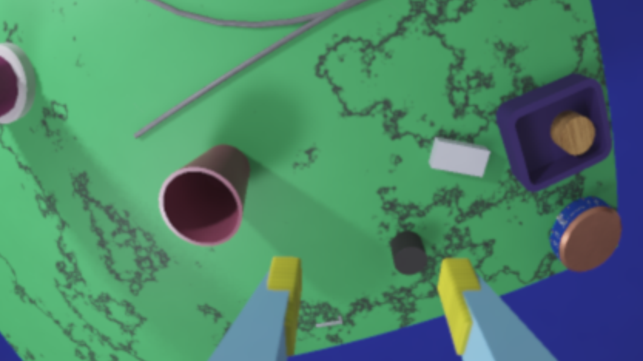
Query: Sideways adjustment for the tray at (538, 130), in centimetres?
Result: 19.1 centimetres right
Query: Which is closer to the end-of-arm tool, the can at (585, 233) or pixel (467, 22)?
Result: pixel (467, 22)
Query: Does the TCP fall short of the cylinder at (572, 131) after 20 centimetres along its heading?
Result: yes
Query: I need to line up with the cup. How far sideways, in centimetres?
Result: 13.8 centimetres left
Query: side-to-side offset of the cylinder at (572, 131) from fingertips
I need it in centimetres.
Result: 21.7 centimetres right
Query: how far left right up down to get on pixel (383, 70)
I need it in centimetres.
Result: 3.0 centimetres right and 0.7 centimetres up
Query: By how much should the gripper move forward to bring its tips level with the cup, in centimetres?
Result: 26.4 centimetres
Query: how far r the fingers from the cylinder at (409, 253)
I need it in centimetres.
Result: 31.2 centimetres
